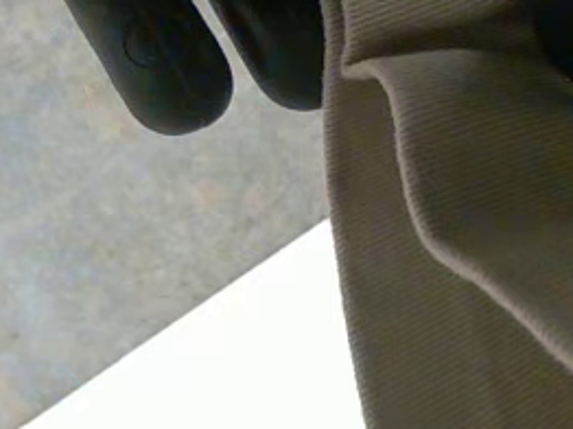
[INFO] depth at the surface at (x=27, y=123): 583 mm.
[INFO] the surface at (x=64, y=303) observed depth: 623 mm.
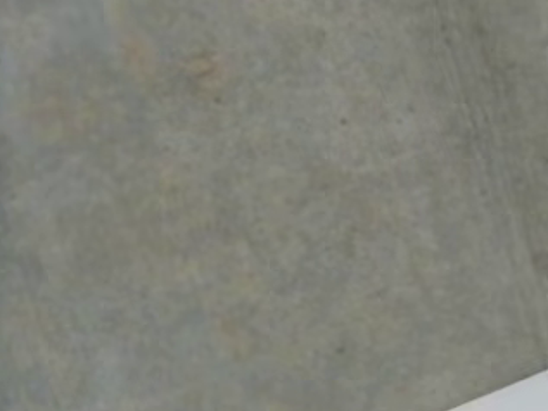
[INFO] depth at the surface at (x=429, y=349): 697 mm.
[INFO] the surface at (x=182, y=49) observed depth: 648 mm.
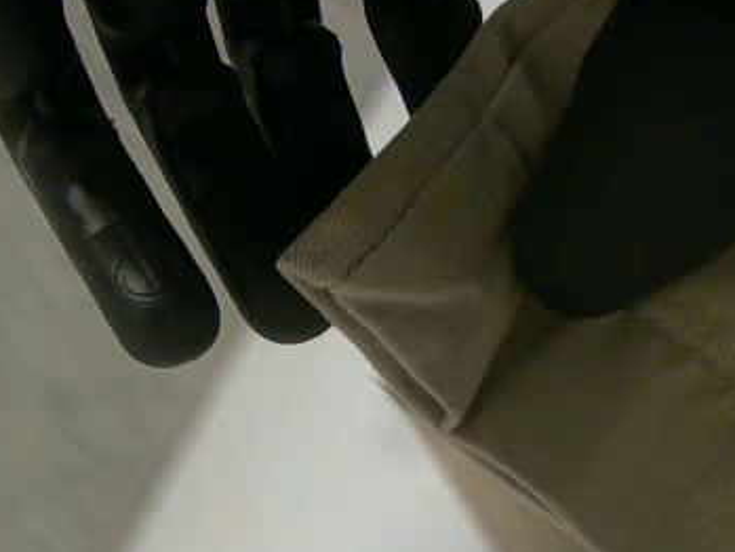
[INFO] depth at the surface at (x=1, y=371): 593 mm.
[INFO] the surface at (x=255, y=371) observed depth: 622 mm.
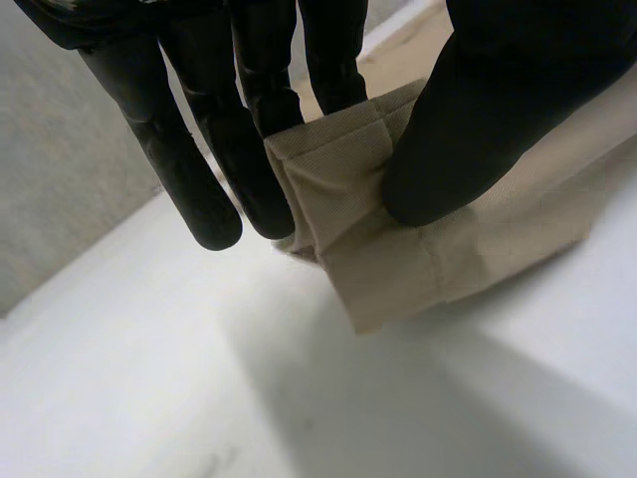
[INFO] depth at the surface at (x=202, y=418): 208 mm.
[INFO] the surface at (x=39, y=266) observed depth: 611 mm.
